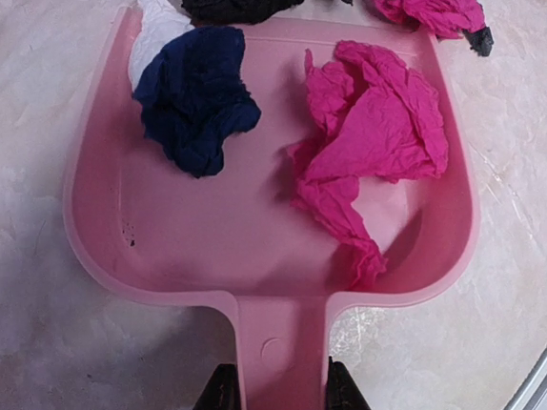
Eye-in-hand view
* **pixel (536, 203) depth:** 13cm
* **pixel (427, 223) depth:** 12cm
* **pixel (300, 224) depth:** 12cm
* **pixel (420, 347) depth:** 12cm
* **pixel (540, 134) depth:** 14cm
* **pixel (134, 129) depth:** 12cm
